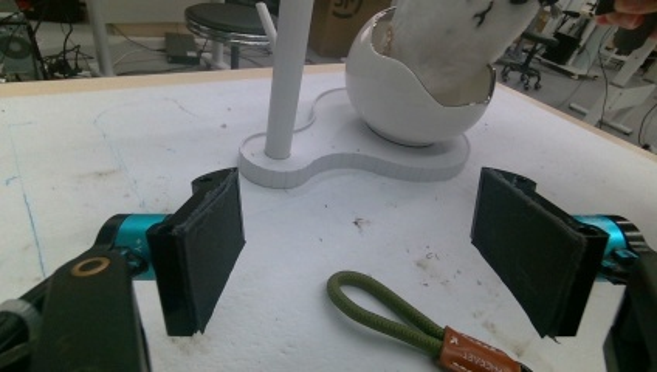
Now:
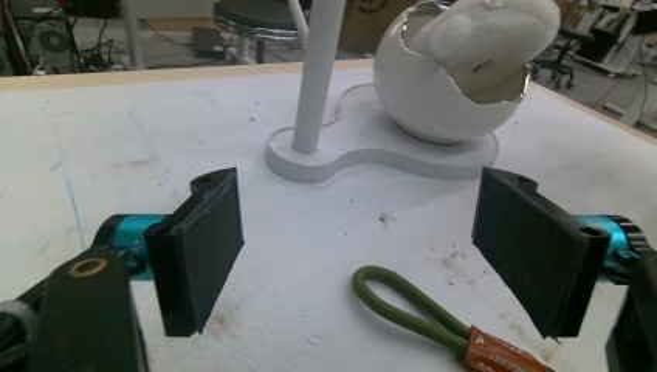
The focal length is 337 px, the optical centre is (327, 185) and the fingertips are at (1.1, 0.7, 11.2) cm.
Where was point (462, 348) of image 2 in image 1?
[437, 349]
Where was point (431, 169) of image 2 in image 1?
[404, 172]
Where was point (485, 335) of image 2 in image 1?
[459, 335]
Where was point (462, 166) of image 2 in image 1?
[435, 168]
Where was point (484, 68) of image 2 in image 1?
[450, 72]
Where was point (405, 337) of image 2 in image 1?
[381, 341]
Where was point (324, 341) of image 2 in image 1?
[299, 350]
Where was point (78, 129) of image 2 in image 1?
[37, 139]
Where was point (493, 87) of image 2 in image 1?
[460, 90]
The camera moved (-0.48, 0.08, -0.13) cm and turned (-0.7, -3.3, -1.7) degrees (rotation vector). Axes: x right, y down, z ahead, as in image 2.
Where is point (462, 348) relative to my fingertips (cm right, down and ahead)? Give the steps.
Same point in image 1: (437, 349)
Lens distortion: small
Without the rotation = (437, 349) rotated by (0.7, 3.3, 1.7) degrees = (453, 351)
Shift in x = 453 - 462 = -9 px, too small to triangulate
Depth by eye: about 16.2 cm
Right of the camera = (x - centre x) * depth / focal length = (462 - 327) * 16.2 / 337 = 6.5 cm
Down from the camera = (y - centre y) * depth / focal length = (348 - 185) * 16.2 / 337 = 7.8 cm
From the fingertips = (right, down, depth) - fingertips = (6.5, 7.8, 16.2) - (1.1, 0.7, 11.2) = (5.4, 7.1, 5.0) cm
Would closing now pinch that exact spot? no
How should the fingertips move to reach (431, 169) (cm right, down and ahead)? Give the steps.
Same point in image 1: (404, 172)
Lens distortion: small
Without the rotation = (404, 172) rotated by (0.7, 3.3, 1.7) degrees = (425, 170)
Shift in x = 425 - 431 = -6 px, too small to triangulate
Depth by eye: about 28.8 cm
Right of the camera = (x - centre x) * depth / focal length = (431 - 327) * 28.8 / 337 = 8.9 cm
Down from the camera = (y - centre y) * depth / focal length = (169 - 185) * 28.8 / 337 = -1.4 cm
From the fingertips = (right, down, depth) - fingertips = (8.9, -1.4, 28.8) - (1.1, 0.7, 11.2) = (7.8, -2.1, 17.6) cm
Would closing now pinch that exact spot? no
